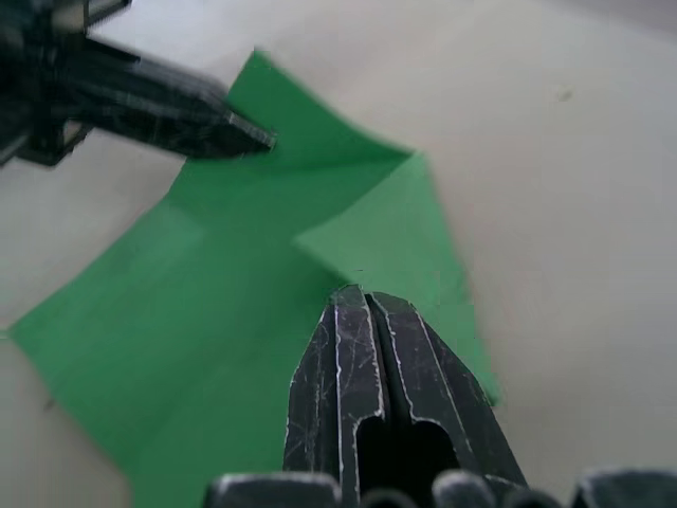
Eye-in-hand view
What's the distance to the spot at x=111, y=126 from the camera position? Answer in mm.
144 millimeters

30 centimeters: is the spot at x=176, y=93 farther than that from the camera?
no

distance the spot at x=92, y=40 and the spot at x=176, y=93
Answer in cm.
3 centimeters

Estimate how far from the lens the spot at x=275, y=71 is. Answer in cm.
16 centimeters

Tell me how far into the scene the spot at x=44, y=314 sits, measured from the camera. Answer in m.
0.17 meters

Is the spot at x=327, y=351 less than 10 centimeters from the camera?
yes

